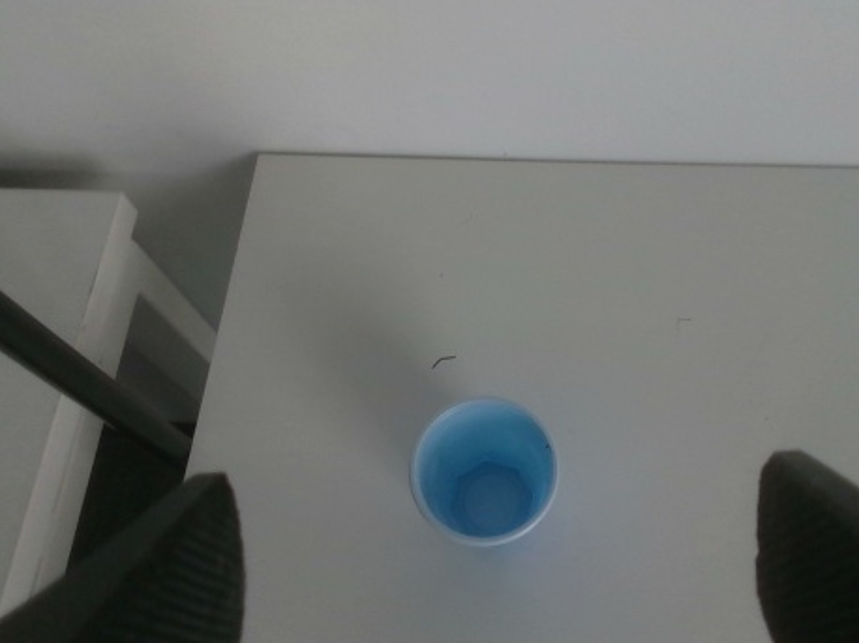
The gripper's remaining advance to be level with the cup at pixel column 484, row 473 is 31.9 cm.
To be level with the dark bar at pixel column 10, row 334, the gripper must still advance 21.6 cm.
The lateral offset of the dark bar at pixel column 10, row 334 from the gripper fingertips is 19.2 cm to the left.
